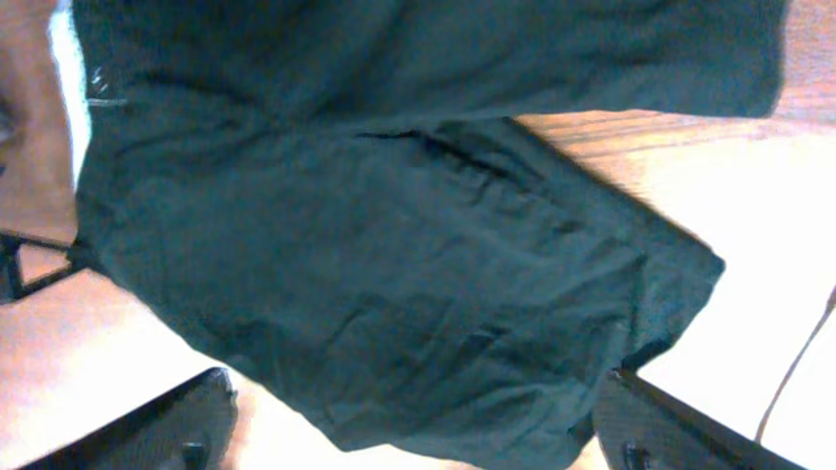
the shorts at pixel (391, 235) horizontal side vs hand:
left
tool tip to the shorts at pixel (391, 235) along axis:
0.21 m
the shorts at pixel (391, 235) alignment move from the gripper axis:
left 0.02 m / down 0.06 m
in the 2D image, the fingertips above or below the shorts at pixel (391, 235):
below
